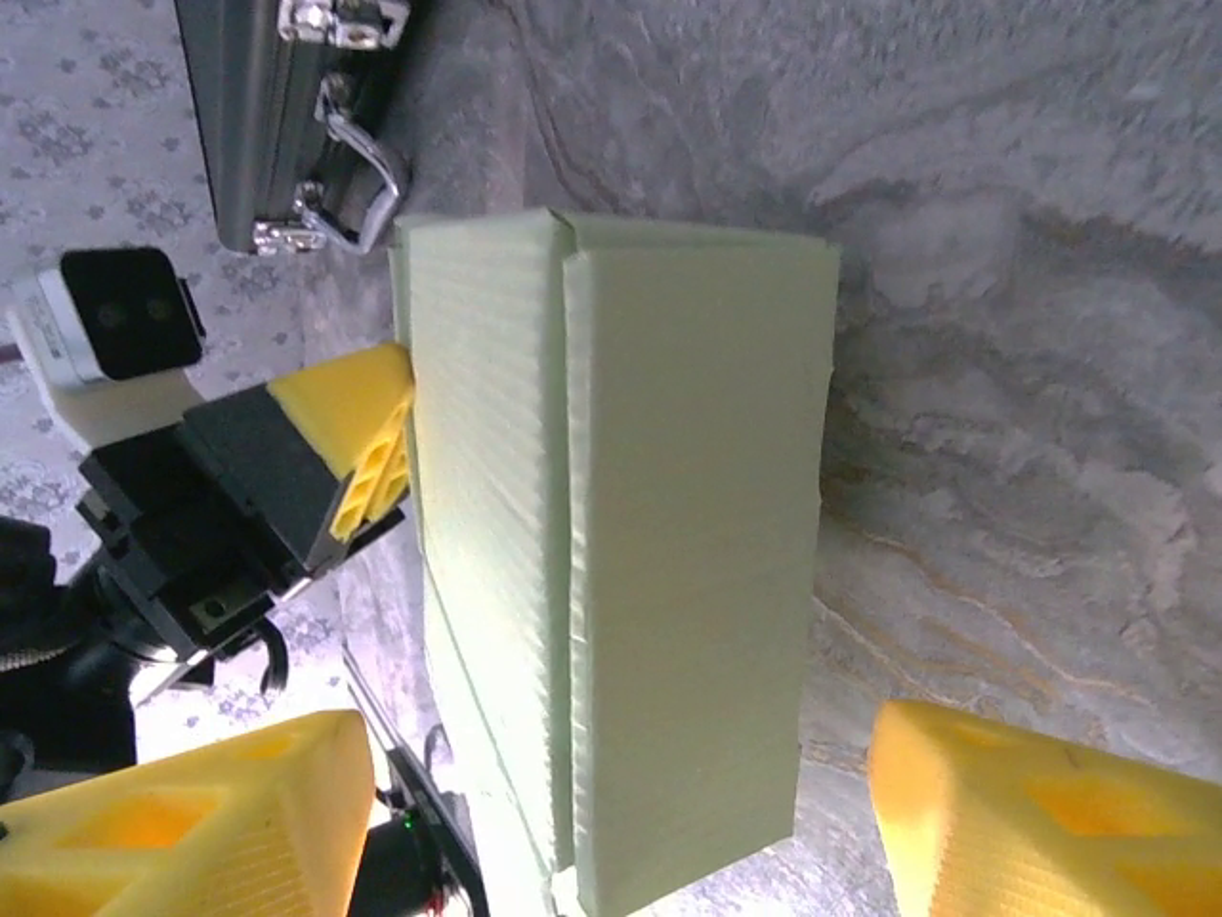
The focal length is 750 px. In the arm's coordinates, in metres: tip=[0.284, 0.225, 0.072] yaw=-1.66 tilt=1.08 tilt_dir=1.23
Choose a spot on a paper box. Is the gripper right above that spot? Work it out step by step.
Paper box: pixel (650, 537)
Where the gripper would land: (932, 634)
Error right in the picture ≈ -0.007 m
Error up in the picture ≈ 0.023 m
Picture right, in the arm's axes = (cos(yaw), sin(yaw)) = (cos(-1.66), sin(-1.66)) = (-0.089, -0.996)
Picture up, in the arm's axes = (-sin(yaw), cos(yaw)) = (0.996, -0.089)
Move = error right × picture right + error up × picture up = -0.007 × (-0.089, -0.996) + 0.023 × (0.996, -0.089) = (0.024, 0.005) m
Goal = tip + move = (0.284, 0.225) + (0.024, 0.005) = (0.308, 0.230) m
Length of the move = √(0.024² + 0.005²) = 0.025 m
Lined up (within 0.02 m)? 0.025 ≥ 0.02, so no
